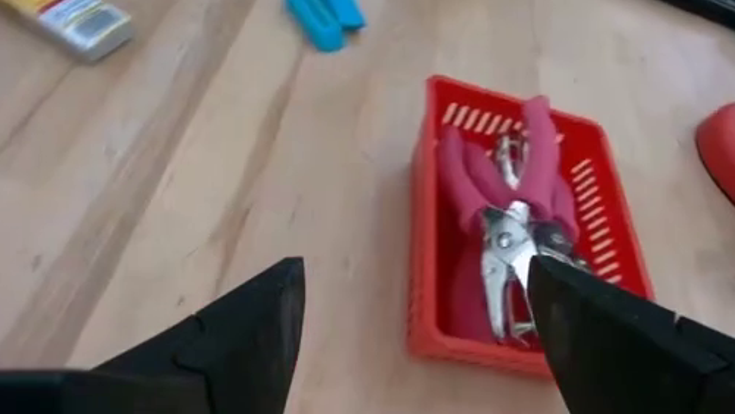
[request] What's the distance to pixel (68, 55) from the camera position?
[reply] 10.5 inches
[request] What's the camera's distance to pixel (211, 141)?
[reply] 10.4 inches
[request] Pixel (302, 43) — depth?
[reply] 12.9 inches
